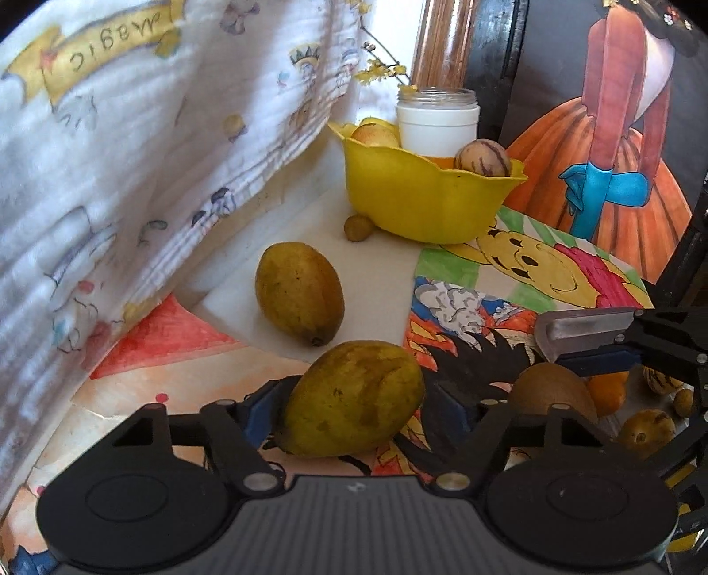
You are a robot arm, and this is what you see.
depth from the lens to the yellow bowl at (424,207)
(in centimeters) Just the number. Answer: 28.1
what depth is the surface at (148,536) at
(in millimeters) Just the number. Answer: 36
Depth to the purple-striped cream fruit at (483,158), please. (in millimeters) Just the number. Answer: 243
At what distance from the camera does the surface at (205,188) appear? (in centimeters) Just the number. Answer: 16.0
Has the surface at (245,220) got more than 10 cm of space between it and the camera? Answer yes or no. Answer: yes
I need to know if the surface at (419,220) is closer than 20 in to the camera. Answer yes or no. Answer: yes
